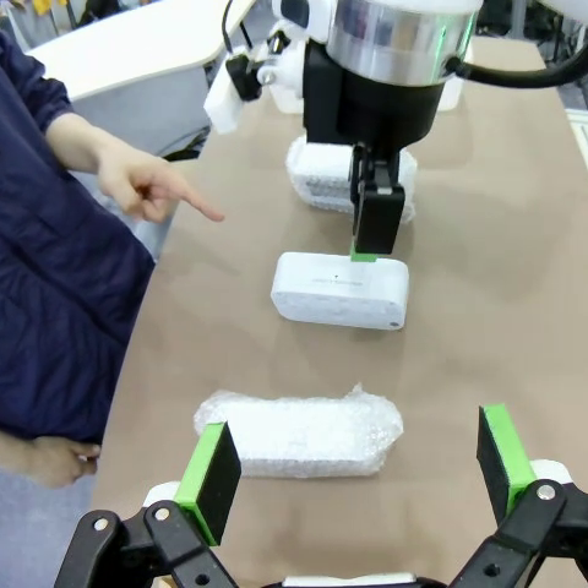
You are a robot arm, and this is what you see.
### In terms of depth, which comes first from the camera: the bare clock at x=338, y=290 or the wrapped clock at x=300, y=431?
the wrapped clock

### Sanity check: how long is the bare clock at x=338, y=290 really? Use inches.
approximately 5.2 in

